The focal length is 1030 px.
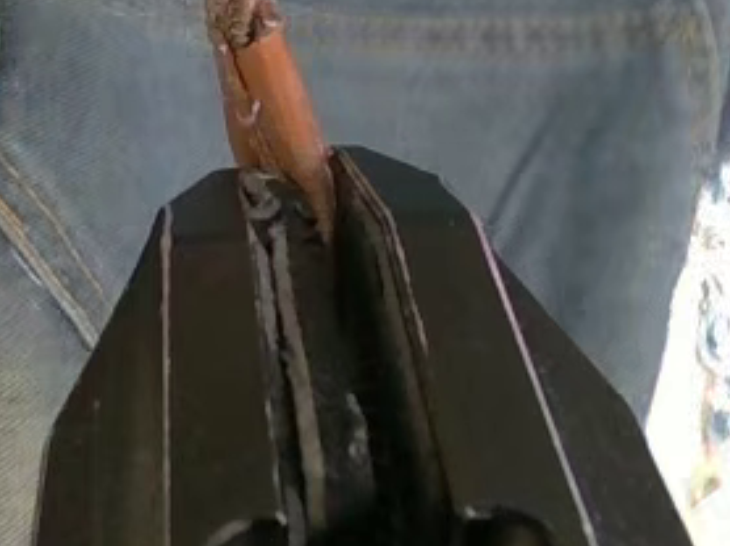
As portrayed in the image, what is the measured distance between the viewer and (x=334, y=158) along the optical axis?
86mm

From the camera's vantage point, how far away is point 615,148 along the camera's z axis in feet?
0.877

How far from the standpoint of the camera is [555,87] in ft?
0.857

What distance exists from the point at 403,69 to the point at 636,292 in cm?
8.3

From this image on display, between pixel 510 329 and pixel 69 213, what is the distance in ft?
0.403

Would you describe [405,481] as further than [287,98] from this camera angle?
No

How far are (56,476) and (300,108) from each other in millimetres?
40

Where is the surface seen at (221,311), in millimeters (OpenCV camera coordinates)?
(-9, 2, 66)

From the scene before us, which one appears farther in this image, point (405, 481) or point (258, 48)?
point (258, 48)

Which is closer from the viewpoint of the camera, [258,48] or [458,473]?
[458,473]

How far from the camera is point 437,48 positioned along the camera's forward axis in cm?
23.7

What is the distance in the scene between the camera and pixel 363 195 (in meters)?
0.078

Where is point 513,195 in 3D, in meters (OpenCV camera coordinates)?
(0.036, -0.020, 0.260)

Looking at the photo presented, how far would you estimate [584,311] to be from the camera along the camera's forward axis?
26.6 cm

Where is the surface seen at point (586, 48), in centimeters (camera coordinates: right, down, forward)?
(5.5, -5.7, 26.4)

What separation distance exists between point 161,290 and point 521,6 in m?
0.202

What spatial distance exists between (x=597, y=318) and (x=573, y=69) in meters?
0.062

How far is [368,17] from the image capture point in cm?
22.6

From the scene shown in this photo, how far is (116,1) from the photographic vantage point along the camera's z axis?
0.598 feet

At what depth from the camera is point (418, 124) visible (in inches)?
9.21

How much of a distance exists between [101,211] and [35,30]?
0.111 ft
